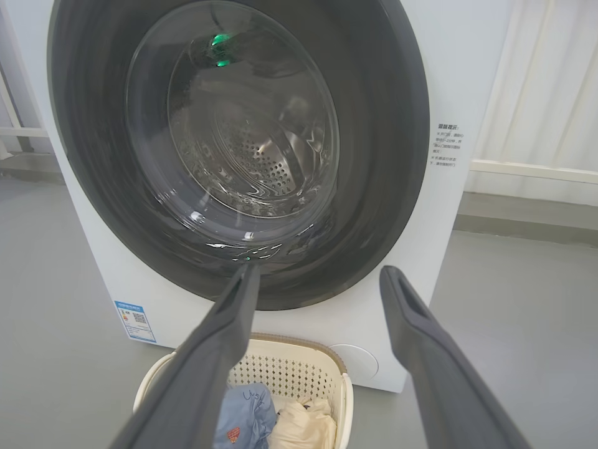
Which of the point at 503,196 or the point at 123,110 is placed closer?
the point at 123,110

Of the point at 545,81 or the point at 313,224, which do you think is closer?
the point at 313,224

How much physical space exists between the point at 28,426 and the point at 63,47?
62.0 cm

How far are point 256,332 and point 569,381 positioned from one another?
0.659 m

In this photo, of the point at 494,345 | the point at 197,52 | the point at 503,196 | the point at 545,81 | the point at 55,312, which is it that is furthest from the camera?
the point at 503,196

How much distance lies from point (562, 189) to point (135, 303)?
1.631 meters

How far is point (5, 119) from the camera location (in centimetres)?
157.4

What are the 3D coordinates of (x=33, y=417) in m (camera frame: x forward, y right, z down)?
(0.524, -0.486, 0.351)

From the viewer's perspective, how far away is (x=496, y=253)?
102.6 centimetres

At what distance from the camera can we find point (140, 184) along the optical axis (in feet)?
1.516

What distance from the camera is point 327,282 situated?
1.332 ft

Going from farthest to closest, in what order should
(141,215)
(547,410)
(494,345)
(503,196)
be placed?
(503,196), (494,345), (547,410), (141,215)

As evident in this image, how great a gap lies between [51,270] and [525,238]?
1.625 meters

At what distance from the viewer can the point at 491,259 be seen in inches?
39.00

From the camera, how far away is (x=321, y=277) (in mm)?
407

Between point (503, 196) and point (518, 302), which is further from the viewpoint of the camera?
point (503, 196)

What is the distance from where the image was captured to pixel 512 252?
1.026 meters

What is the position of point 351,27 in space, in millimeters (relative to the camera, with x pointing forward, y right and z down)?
(286, 47, -178)

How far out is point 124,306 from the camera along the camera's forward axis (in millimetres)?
606

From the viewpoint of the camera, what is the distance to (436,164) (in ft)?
1.162

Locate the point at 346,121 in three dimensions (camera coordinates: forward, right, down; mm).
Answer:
(340, 50, -112)

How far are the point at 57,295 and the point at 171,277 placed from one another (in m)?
0.581

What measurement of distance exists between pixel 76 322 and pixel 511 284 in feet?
3.892
